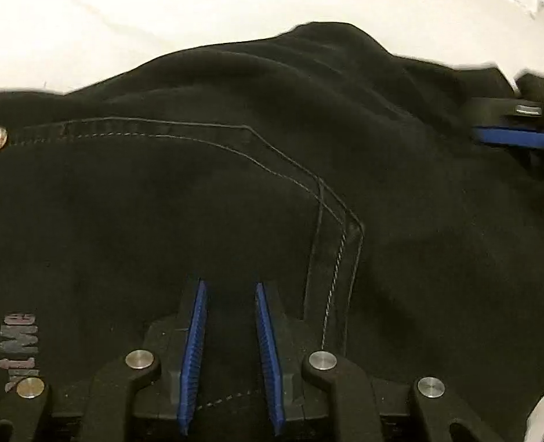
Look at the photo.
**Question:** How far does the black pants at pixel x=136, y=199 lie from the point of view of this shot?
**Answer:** ~4.8 in

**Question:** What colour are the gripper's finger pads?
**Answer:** Blue.

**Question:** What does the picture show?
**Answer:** A gripper with two fingers is held over a dark, stitched piece of clothing lying on a pale surface.

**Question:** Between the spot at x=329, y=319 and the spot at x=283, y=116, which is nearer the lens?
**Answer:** the spot at x=329, y=319

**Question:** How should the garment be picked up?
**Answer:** Pinch a raised fold of the fabric between the fingers and lift it gently.

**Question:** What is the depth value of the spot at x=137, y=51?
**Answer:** ~7.9 in

